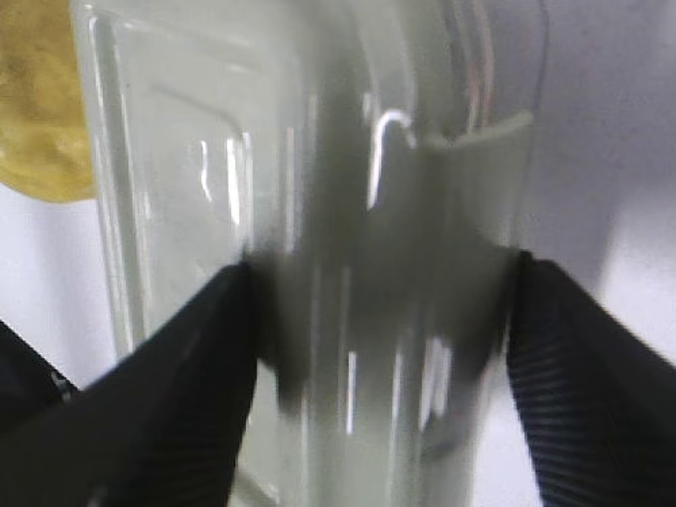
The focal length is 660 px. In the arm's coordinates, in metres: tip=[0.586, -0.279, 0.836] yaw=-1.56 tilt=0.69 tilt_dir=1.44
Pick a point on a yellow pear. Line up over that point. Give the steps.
Yellow pear: at (20, 121)
Spot straight below the gripper: (515, 218)
Gap right in the picture ≈ -0.133 m
Gap up in the picture ≈ 0.013 m
Picture right, in the arm's axes = (cos(yaw), sin(yaw)) = (cos(-1.56), sin(-1.56)) = (0.011, -1.000)
Picture up, in the arm's axes = (-sin(yaw), cos(yaw)) = (1.000, 0.011)
Move = gap right × picture right + gap up × picture up = -0.133 × (0.011, -1.000) + 0.013 × (1.000, 0.011) = (0.012, 0.133) m
Goal = tip + move = (0.586, -0.279) + (0.012, 0.133) = (0.598, -0.146) m
Distance to move = √(0.012² + 0.133²) = 0.134 m
Lined up before moving (within 0.02 m)? 0.134 ≥ 0.02, so no
